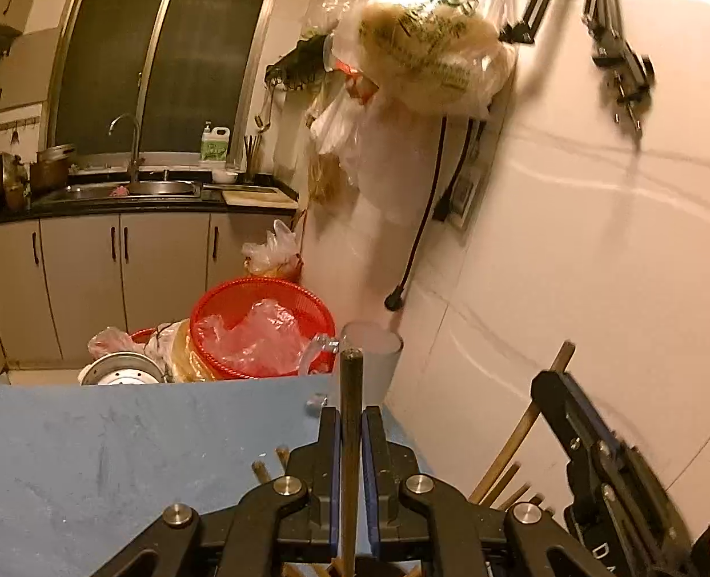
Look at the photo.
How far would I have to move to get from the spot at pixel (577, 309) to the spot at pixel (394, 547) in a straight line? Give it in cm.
40.2 cm

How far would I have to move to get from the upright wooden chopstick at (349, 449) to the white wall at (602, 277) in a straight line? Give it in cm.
37.3 cm

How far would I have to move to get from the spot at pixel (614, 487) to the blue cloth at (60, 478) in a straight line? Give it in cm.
48.6 cm

